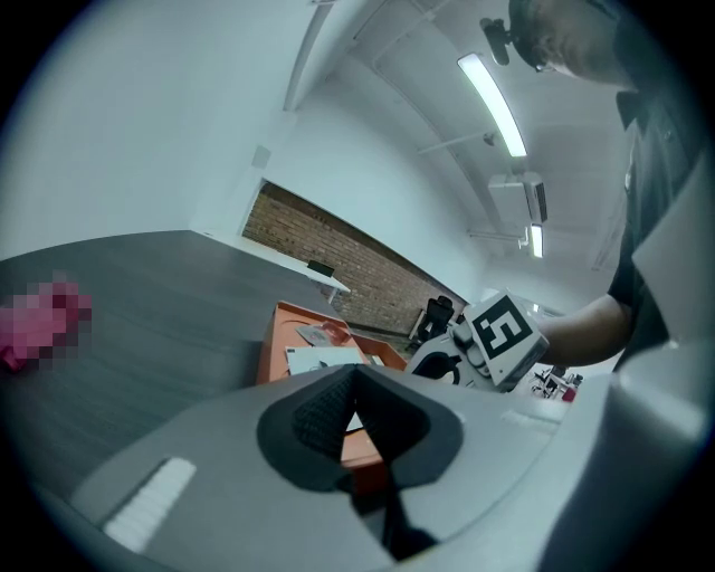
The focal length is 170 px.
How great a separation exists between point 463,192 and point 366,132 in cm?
192.0

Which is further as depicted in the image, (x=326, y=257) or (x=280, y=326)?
(x=326, y=257)

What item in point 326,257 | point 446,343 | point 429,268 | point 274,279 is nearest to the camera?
point 446,343

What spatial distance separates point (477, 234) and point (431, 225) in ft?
4.21

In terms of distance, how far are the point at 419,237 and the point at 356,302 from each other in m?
1.39

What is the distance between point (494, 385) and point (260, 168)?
76.67 inches

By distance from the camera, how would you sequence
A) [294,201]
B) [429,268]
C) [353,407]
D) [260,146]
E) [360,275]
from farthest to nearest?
[429,268]
[360,275]
[294,201]
[260,146]
[353,407]

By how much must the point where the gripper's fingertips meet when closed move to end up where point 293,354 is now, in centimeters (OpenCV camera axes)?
(-7.1, 2.0, 5.0)

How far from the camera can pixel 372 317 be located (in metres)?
2.68

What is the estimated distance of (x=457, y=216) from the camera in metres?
2.76

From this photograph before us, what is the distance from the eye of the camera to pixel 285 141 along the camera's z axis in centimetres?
133.0

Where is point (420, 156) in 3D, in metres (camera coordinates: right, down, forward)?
(0.971, -1.870, 2.063)

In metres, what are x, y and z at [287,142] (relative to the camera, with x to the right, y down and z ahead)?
(-0.680, -1.439, 1.362)

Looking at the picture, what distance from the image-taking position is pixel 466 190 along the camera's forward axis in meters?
2.35

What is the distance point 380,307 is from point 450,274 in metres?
1.67

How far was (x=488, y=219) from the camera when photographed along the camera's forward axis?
8.587 feet

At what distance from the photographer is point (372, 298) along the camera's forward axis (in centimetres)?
256.3

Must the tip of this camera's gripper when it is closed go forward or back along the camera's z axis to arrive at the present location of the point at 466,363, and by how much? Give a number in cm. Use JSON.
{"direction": "forward", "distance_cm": 6.2}

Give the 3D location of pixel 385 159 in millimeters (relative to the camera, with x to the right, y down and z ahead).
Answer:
(400, -1594, 1864)

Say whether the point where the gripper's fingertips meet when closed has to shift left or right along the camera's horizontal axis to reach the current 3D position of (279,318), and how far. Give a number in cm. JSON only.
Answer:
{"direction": "left", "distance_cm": 11.5}

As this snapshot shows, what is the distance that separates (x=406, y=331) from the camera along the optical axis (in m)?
3.19

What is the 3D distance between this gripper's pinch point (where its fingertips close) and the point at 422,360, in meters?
0.15

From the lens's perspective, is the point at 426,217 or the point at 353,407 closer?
the point at 353,407

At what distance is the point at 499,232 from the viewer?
277.2 cm

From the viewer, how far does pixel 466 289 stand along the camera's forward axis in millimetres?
3622

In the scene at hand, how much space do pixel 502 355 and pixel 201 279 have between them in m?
0.58

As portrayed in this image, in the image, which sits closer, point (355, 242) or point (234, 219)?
point (234, 219)
